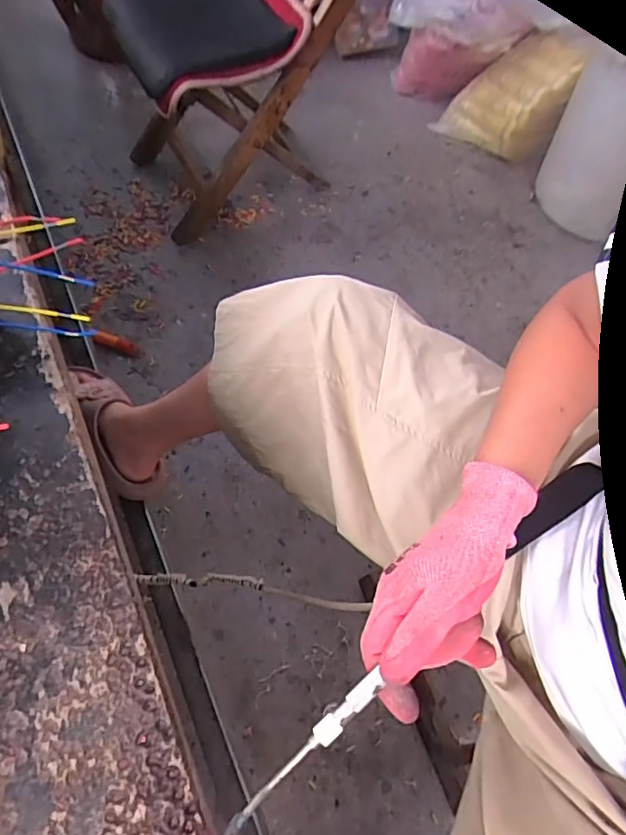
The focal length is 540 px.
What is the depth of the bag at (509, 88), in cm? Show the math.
Edges: (474, 146), (582, 40)
Real size ≈ 39.2 cm
Size in pixels = sqrt((582 - 474)^2 + (146 - 40)^2) = 151 px
Depth = focal length * real size / size in pixels = 540 * 39.2 / 151 = 140.2 cm
